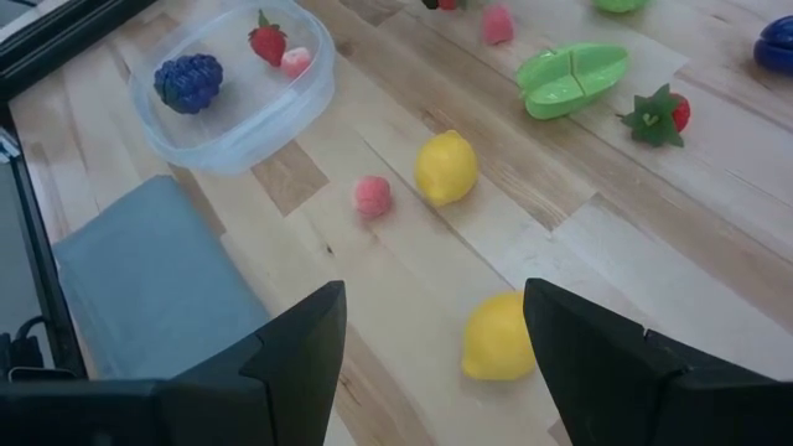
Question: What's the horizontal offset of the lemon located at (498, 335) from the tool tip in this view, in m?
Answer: right 0.042m

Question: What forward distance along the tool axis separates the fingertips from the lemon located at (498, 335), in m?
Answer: around 0.081m

